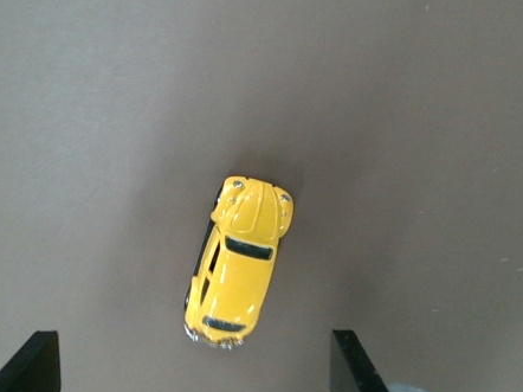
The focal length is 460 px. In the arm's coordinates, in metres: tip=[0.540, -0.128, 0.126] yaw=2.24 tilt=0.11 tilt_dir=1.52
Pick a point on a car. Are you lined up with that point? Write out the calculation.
Car: pixel (239, 262)
Where the gripper would land: (191, 227)
Gap right in the picture ≈ 0.028 m
Gap up in the picture ≈ -0.013 m
Picture right, in the arm's axes = (cos(yaw), sin(yaw)) = (cos(2.24), sin(2.24)) = (-0.620, 0.784)
Picture up, in the arm's axes = (-sin(yaw), cos(yaw)) = (-0.784, -0.620)
Move = gap right × picture right + gap up × picture up = 0.028 × (-0.620, 0.784) + (-0.013) × (-0.784, -0.620) = (-0.007, 0.030) m
New position = tip + move = (0.540, -0.128) + (-0.007, 0.030) = (0.533, -0.098) m
Distance to move = √((-0.007)² + 0.030²) = 0.031 m
Lined up (within 0.02 m)? 0.031 ≥ 0.02, so no
